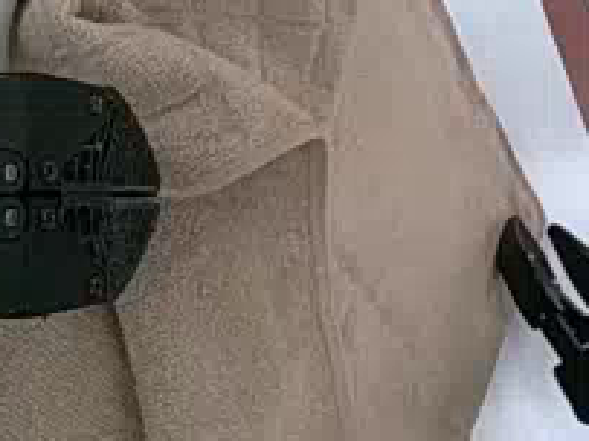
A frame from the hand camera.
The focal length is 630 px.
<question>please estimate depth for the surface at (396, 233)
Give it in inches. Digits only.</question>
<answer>14.7</answer>
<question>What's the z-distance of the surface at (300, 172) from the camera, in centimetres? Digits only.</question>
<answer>30.6</answer>
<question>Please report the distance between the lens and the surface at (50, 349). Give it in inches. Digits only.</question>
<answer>9.3</answer>
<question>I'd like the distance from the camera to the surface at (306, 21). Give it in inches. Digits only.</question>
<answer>11.7</answer>
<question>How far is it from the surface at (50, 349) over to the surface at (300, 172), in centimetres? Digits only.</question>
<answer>13.3</answer>
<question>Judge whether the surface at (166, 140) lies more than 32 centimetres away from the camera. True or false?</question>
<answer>false</answer>
